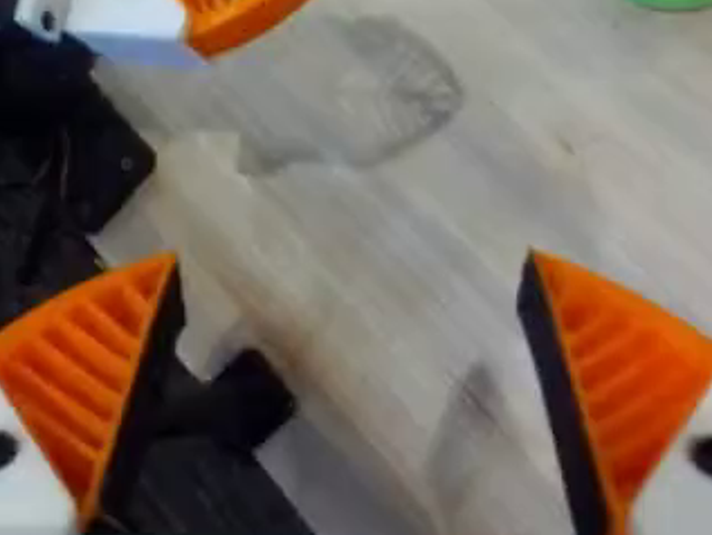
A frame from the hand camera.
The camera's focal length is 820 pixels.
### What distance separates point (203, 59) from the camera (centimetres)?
30.8cm

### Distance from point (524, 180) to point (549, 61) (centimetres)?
6.4cm

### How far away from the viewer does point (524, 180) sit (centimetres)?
42.6cm

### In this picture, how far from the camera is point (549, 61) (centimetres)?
42.8cm

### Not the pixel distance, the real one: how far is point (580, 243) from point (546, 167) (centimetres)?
4.3cm

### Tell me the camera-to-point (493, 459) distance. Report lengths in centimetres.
41.8cm

